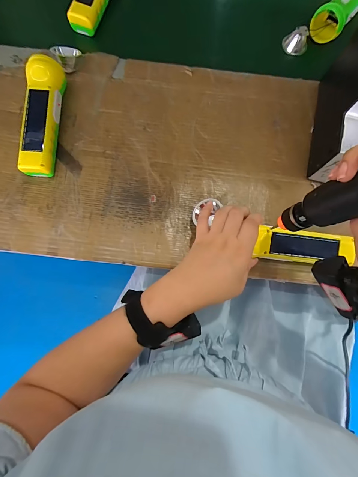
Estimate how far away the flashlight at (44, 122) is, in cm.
35.6
